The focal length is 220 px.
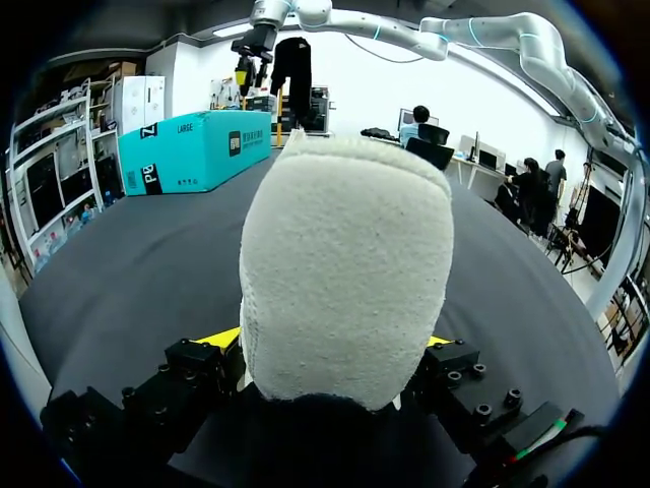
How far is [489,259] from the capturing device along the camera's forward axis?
0.740 ft

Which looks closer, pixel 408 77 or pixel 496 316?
pixel 496 316

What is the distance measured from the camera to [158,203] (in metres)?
0.31

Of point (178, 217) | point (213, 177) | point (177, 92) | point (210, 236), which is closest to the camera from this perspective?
point (210, 236)

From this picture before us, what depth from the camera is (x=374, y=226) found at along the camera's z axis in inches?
1.80

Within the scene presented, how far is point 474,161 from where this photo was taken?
244.2 centimetres

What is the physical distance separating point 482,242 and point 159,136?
59.8 cm

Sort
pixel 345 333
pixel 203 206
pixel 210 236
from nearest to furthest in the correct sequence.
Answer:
pixel 345 333, pixel 210 236, pixel 203 206

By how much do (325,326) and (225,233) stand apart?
22.1 centimetres

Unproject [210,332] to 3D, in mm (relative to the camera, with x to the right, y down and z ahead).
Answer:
(-78, 58, 126)

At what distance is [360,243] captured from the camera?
4.7cm

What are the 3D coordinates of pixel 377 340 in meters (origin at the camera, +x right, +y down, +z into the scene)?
(0.014, 0.024, 0.051)

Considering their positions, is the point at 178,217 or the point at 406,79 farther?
the point at 406,79

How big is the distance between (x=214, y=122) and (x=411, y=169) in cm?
40.8

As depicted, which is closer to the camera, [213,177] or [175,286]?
[175,286]

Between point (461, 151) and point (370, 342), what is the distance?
12.074ft

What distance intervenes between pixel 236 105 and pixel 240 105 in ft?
1.26

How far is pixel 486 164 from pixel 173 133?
365.9 cm

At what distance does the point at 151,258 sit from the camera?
183mm

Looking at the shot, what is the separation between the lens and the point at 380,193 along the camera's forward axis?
1.77 inches

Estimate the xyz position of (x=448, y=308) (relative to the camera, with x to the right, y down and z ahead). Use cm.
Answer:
(10.8, 5.1, 15.8)

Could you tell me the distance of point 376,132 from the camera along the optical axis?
7.894 feet

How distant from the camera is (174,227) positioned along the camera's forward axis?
0.24 m
